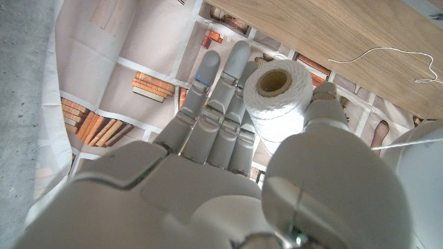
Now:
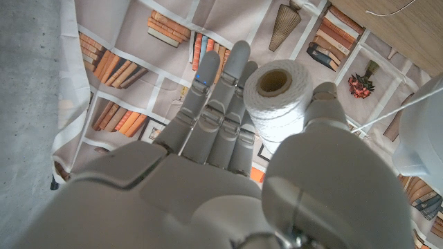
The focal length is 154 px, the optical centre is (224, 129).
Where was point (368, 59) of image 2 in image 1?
[339, 95]
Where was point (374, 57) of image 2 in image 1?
[343, 93]
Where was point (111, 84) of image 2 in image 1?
[95, 144]
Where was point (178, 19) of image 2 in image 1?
[162, 76]
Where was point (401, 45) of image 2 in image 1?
[363, 82]
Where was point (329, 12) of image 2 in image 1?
[298, 59]
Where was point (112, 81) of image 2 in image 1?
[96, 140]
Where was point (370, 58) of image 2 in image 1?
[340, 94]
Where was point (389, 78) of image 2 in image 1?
[359, 109]
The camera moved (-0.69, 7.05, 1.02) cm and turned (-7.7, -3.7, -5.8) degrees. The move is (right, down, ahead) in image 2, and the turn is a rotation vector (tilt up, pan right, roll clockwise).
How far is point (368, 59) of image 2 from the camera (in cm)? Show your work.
In image 1: (339, 95)
Lens distortion: small, but non-square pixels can throw off triangulation
Depth ≈ 50.2 cm
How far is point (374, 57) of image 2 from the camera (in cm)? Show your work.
In image 1: (343, 93)
Lens distortion: small, but non-square pixels can throw off triangulation
Depth ≈ 50.1 cm
